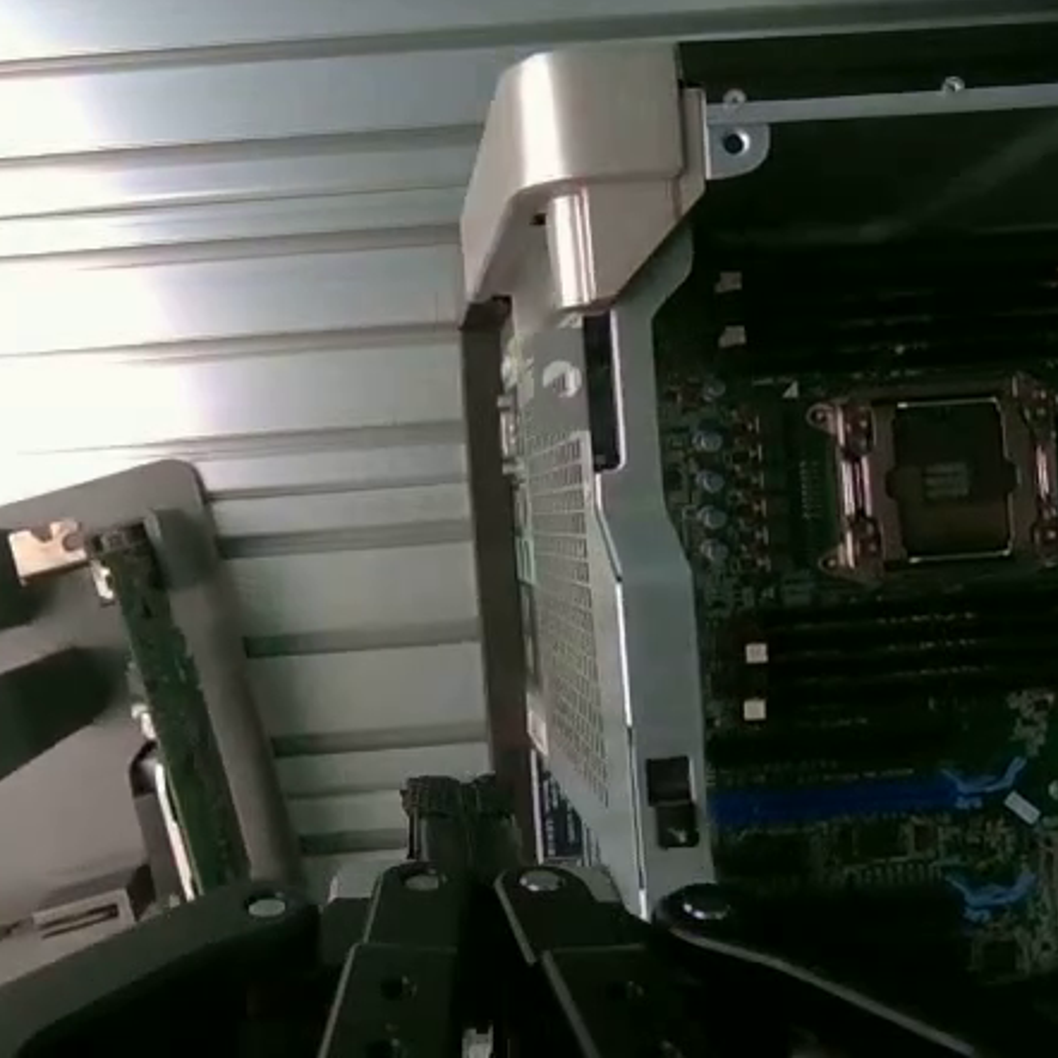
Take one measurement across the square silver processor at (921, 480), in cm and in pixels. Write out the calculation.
Physical size ≈ 8.6 cm
Edges: (835, 489), (1057, 466)
Apparent size = √((1057 - 835)² + (489 - 466)²) = 223 px
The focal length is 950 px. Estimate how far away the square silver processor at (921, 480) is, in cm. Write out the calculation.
Depth = focal length · physical size / apparent size = 950 · 8.6 / 223 = 36.6 cm
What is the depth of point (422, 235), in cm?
37.6
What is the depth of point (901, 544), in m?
0.354
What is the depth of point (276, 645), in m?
0.372
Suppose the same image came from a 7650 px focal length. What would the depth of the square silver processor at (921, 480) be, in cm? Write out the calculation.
Depth = focal length · physical size / apparent size = 7650 · 8.6 / 223 = 295.0 cm
